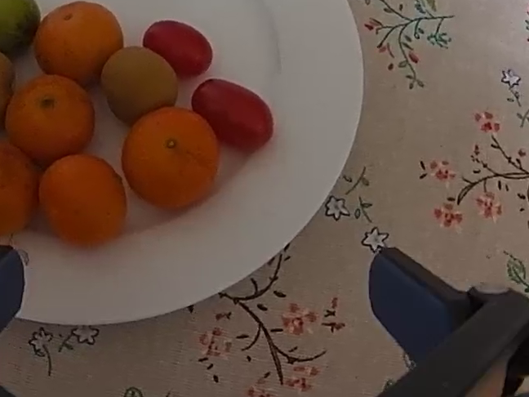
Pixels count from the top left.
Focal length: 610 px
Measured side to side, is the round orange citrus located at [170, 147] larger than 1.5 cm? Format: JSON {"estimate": true}
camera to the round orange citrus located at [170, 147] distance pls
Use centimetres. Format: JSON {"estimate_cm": 19.1}
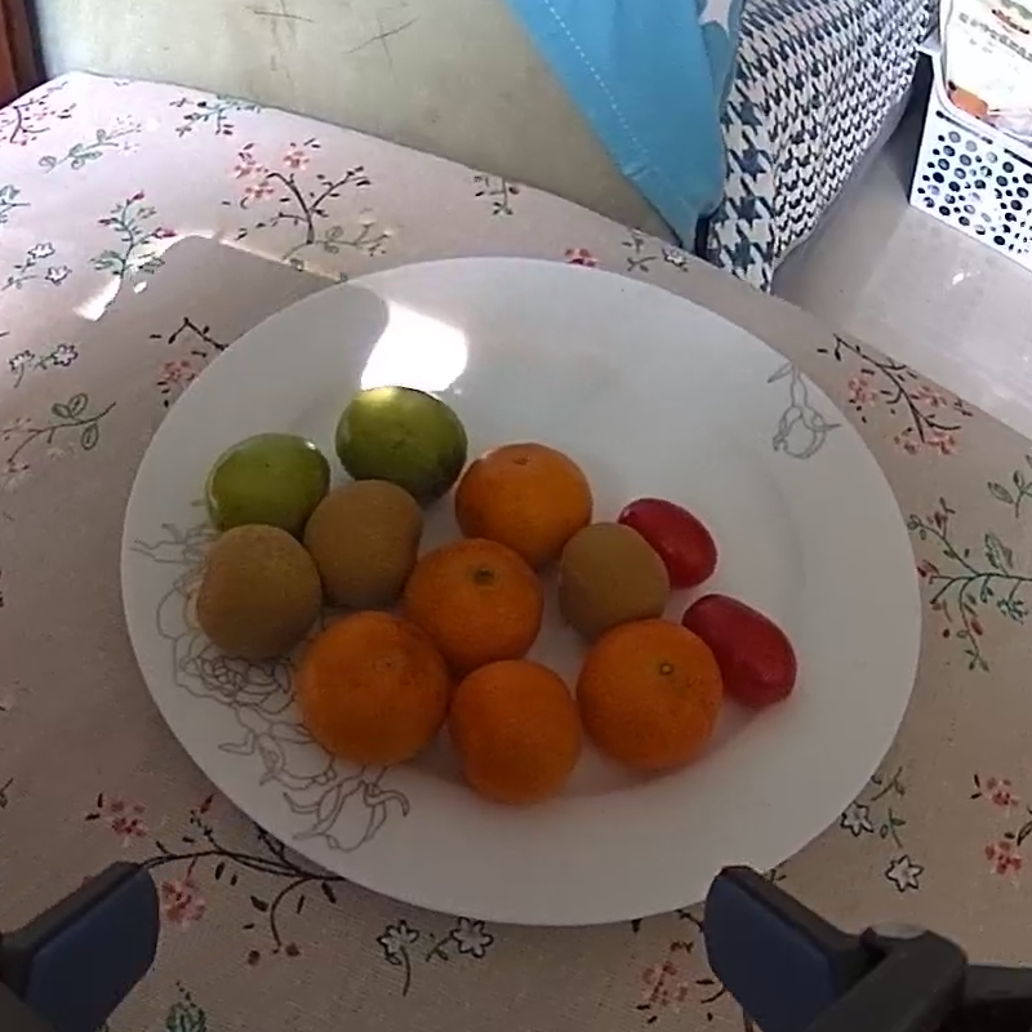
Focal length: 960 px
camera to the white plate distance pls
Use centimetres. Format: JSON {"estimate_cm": 27.2}
